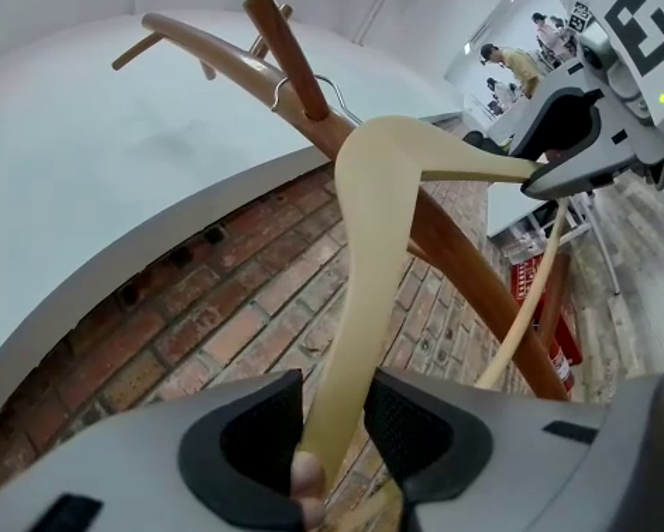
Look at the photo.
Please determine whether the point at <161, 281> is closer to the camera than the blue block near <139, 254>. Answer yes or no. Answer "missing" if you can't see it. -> missing
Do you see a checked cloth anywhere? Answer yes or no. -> No
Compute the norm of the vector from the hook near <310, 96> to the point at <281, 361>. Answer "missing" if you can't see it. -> 36.3 cm
